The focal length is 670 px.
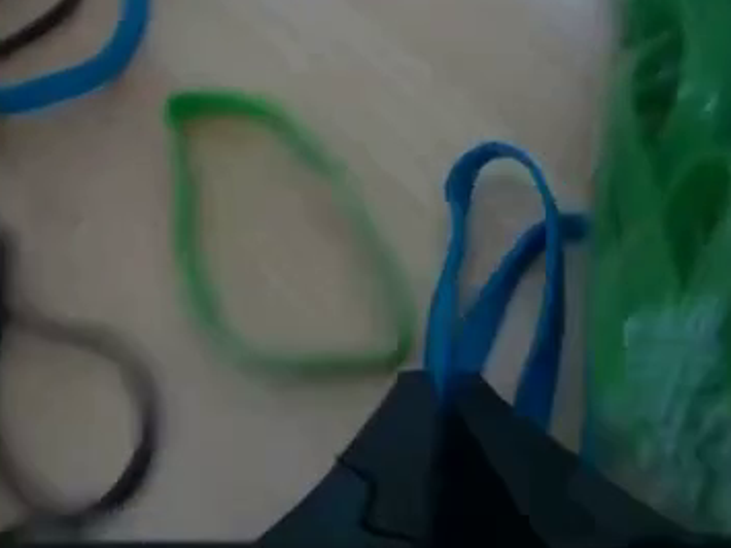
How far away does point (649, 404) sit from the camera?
8.6 cm

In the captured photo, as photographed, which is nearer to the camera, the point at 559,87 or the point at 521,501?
the point at 521,501

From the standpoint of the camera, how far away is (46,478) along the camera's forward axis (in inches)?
4.36

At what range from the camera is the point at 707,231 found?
9.2 centimetres

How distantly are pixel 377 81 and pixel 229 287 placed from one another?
0.051m

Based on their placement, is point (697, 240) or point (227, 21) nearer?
point (697, 240)

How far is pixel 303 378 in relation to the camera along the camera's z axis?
0.112 meters

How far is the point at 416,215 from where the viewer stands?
0.122 m

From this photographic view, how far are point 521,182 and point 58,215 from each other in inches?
3.54

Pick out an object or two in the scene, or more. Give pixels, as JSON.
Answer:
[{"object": "blue band", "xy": [499, 260]}, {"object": "loose green band", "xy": [272, 231]}]

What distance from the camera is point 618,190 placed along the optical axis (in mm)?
99

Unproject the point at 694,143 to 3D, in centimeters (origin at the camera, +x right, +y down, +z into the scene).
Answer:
(4.6, -1.8, 9.3)

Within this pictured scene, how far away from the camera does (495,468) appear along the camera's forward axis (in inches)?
2.82

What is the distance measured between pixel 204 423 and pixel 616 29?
10.8 centimetres

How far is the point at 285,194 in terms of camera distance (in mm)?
128

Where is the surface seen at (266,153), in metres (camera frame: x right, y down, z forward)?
(-0.019, -0.023, 0.133)

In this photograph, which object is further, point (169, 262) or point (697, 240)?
point (169, 262)

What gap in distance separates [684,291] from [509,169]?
44 millimetres
